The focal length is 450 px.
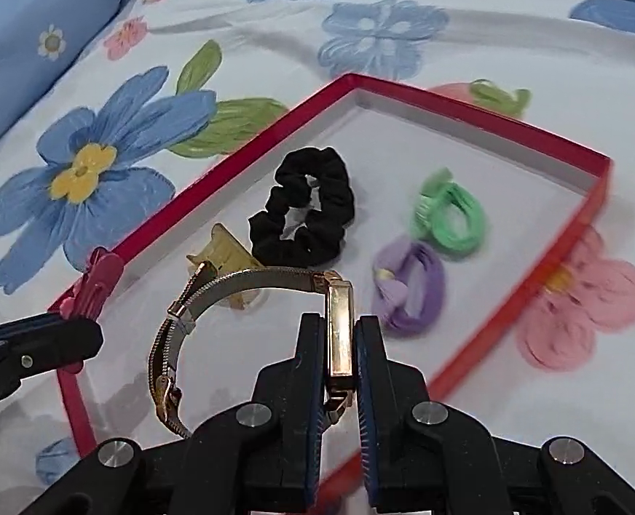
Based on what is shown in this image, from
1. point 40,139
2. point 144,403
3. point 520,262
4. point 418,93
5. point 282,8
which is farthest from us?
point 40,139

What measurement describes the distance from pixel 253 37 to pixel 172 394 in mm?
368

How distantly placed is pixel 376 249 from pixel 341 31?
221 millimetres

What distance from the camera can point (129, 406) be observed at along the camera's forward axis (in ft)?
0.761

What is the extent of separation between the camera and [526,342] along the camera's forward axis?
182 millimetres

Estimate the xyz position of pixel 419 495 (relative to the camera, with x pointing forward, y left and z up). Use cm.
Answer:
(6.5, -1.6, -4.0)

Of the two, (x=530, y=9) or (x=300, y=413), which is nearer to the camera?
(x=300, y=413)

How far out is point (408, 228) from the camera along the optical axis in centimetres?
24.3

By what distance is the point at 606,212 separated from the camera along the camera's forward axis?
7.84 inches

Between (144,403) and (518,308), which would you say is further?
(144,403)

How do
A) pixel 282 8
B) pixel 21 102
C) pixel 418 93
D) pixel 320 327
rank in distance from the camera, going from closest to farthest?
pixel 320 327
pixel 418 93
pixel 282 8
pixel 21 102

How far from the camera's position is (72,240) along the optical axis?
0.329 m

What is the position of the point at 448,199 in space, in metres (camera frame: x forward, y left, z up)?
(0.235, -0.071, 0.031)

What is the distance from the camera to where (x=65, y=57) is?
1.743 feet

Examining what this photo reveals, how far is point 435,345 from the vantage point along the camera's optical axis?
196 mm

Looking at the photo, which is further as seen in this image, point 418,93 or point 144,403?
point 418,93

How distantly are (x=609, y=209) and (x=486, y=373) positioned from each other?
0.111 metres

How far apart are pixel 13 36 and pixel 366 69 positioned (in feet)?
1.707

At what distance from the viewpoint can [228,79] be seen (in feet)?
1.297

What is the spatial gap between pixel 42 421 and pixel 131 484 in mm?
239

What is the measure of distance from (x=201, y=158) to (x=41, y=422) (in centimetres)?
23.2

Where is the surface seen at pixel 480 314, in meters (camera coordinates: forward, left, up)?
(0.196, -0.075, -0.027)

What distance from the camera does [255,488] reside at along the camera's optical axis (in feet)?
0.216
